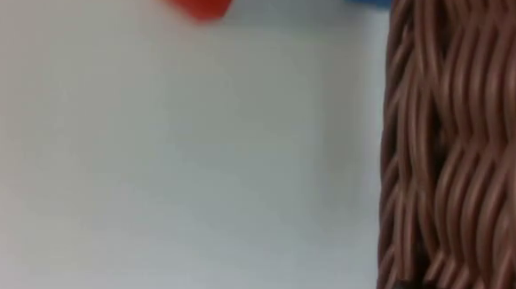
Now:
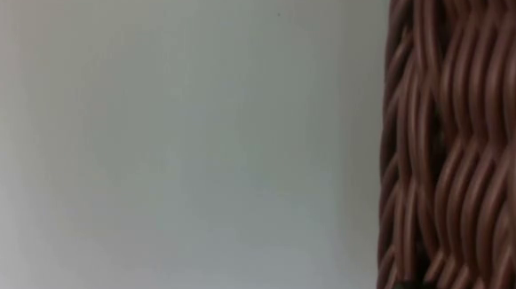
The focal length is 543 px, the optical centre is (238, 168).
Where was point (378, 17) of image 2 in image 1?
[266, 79]
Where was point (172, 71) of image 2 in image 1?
[51, 159]
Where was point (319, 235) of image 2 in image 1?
out of view
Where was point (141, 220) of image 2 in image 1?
out of view
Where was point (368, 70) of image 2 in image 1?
[259, 132]
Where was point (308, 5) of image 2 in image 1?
[192, 76]
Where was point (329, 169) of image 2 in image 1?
[227, 233]
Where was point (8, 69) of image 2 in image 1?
out of view
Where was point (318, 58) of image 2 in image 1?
[207, 127]
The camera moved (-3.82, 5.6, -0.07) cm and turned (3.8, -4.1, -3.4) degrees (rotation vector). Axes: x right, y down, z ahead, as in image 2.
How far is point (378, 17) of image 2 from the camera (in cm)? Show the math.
Same point in image 1: (266, 79)
Lens distortion: small
Corrected for the turn = (266, 79) rotated by (-3.8, 4.1, 3.4) degrees = (309, 118)
Disparity in y = 118 - 17 = 101 px
Pixels from centre = 118 - 168 = -50 px
Depth = (focal length * move down - pixels from centre * move ahead) / disparity = (543 * 5.6 - (-50) * (-0.07)) / 101 = (3040.8 - 3.5) / 101 = 3037.3 / 101 = 30.1 cm
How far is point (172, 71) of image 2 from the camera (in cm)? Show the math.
Same point in image 1: (51, 159)
Lens distortion: small
Corrected for the turn = (51, 159) rotated by (-3.8, 4.1, 3.4) degrees = (93, 185)
Disparity in y = 185 - 71 = 114 px
Pixels from centre = 185 - 168 = 17 px
Depth = (focal length * move down - pixels from centre * move ahead) / disparity = (543 * 5.6 - 17 * (-0.07)) / 114 = (3040.8 - (-1.19)) / 114 = 3041.99 / 114 = 26.7 cm
